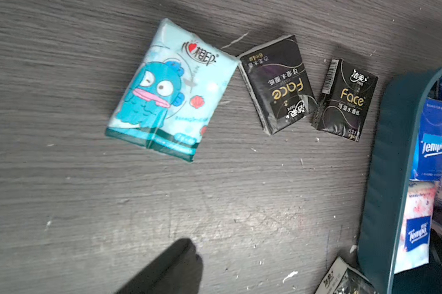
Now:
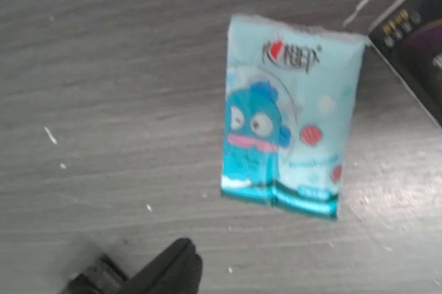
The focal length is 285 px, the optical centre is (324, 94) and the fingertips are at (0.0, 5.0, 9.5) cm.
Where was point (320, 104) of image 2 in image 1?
[208, 85]
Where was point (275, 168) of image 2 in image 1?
[161, 119]
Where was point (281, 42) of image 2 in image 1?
[196, 44]
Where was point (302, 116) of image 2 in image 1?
[195, 89]
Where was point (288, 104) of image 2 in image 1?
[188, 80]
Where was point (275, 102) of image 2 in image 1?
[180, 76]
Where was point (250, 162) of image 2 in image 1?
[145, 111]
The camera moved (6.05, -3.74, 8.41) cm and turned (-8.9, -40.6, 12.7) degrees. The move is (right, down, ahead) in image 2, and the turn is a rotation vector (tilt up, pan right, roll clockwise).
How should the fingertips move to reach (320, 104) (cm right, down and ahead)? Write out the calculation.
In image 1: (208, 85)
Lens distortion: small
Corrected for the turn = (208, 85) rotated by (8.9, 40.6, -12.7) degrees = (413, 42)
Shift in x = 413 - 320 = 93 px
Pixels from centre = 413 - 324 = 89 px
Depth = (focal length · move right - pixels from centre · move ahead) / shift = (285 · 6.05 - 89 · 8.41) / 93 = (1724.25 - 748.49) / 93 = 975.76 / 93 = 10.5 cm
Right of the camera = (x - centre x) · depth / focal length = (320 - 324) · 10.5 / 285 = -0.1 cm
Down from the camera = (y - centre y) · depth / focal length = (104 - 94) · 10.5 / 285 = 0.4 cm
From the fingertips = (right, down, depth) - fingertips = (-0.1, 0.4, 10.5) - (0.0, 5.0, 9.5) = (-0.1, -4.6, 1.0) cm
Is that point where the fingertips would close? no
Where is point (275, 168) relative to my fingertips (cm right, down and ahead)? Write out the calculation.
In image 1: (161, 119)
Lens distortion: small
Corrected for the turn = (161, 119) rotated by (8.9, 40.6, -12.7) degrees = (381, 82)
Shift in x = 381 - 275 = 106 px
Pixels from centre = 381 - 324 = 57 px
Depth = (focal length · move right - pixels from centre · move ahead) / shift = (285 · 6.05 - 57 · 8.41) / 106 = (1724.25 - 479.37) / 106 = 1244.88 / 106 = 11.7 cm
Right of the camera = (x - centre x) · depth / focal length = (275 - 324) · 11.7 / 285 = -2.0 cm
Down from the camera = (y - centre y) · depth / focal length = (168 - 94) · 11.7 / 285 = 3.0 cm
From the fingertips = (right, down, depth) - fingertips = (-2.0, 3.0, 11.7) - (0.0, 5.0, 9.5) = (-2.0, -2.0, 2.2) cm
Is that point where the fingertips would close? no
